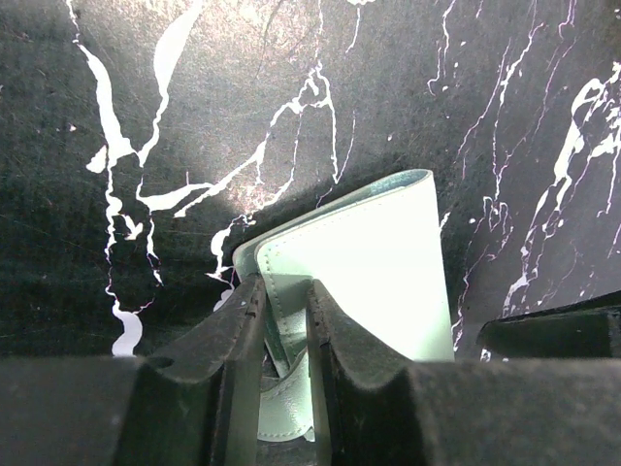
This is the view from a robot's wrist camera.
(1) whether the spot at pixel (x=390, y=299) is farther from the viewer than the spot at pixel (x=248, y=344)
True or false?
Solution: true
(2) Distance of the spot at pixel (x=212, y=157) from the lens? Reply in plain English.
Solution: It's roughly 129 millimeters from the lens.
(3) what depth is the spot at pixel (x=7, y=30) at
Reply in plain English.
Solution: The camera is 94 millimeters from the spot at pixel (x=7, y=30).
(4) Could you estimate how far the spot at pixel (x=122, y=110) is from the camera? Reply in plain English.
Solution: About 112 millimeters from the camera.
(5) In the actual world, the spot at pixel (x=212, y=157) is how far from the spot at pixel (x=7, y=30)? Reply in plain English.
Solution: Approximately 58 millimeters.
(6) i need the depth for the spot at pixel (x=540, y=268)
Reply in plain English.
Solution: Its depth is about 243 millimeters.
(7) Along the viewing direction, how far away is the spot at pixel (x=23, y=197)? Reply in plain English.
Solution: I'd say 108 millimeters.
